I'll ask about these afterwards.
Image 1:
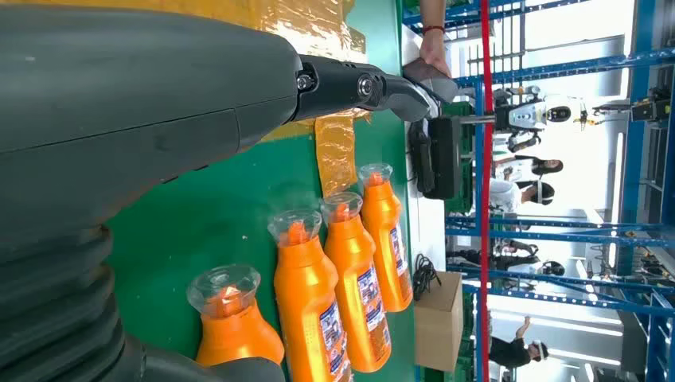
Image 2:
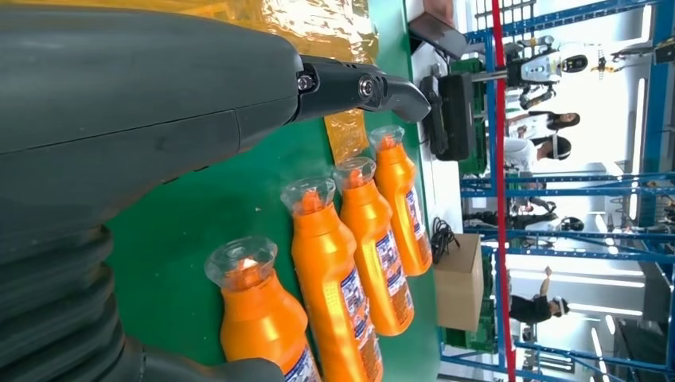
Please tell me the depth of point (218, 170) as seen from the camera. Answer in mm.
Looks like 318 millimetres.
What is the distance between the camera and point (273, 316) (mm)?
308 millimetres.
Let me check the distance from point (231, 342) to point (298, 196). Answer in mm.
My estimate is 163 millimetres.
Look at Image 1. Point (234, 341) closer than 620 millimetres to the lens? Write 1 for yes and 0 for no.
1
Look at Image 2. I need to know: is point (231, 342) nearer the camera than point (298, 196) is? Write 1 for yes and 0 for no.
1
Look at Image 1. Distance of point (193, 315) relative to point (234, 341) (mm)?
I'd say 46 millimetres.
